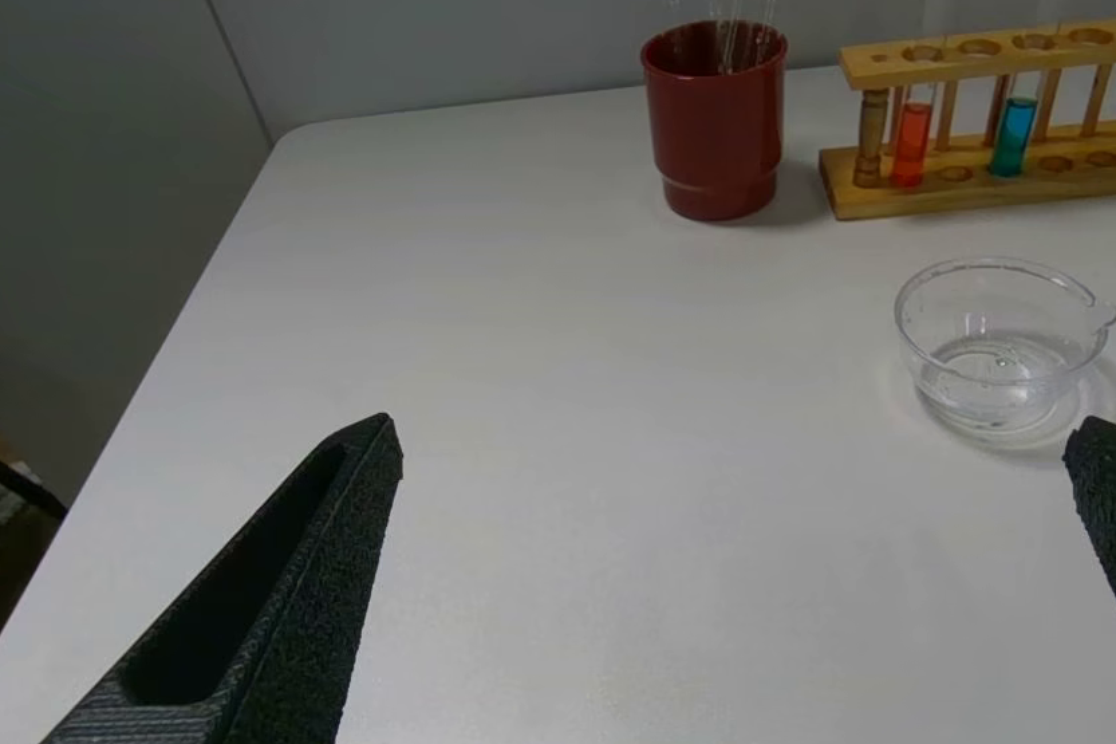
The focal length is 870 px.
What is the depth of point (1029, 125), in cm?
48.0
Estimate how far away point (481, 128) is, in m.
0.62
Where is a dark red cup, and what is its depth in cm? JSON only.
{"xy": [717, 113], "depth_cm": 46.3}
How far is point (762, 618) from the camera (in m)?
0.33
